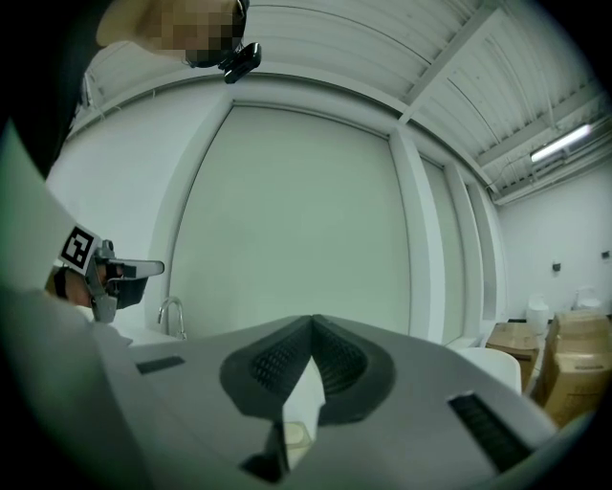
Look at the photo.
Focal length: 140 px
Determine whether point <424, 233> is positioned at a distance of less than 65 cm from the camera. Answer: no
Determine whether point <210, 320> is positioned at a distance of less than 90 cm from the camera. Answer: yes
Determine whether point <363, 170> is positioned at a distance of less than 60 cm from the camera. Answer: no
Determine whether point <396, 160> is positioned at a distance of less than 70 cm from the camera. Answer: no
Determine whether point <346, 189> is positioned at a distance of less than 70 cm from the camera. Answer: no
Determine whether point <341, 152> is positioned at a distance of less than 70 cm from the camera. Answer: no
